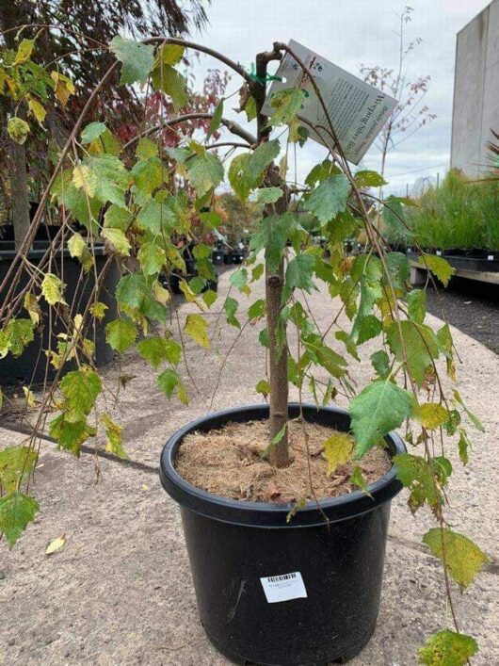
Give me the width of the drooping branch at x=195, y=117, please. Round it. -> 1 cm
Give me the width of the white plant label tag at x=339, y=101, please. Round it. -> 9 cm
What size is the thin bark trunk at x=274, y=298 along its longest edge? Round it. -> 60 cm
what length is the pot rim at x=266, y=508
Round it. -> 30 cm
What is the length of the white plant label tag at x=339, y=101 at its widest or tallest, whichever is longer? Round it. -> 15 cm
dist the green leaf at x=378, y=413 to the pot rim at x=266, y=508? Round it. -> 29 cm
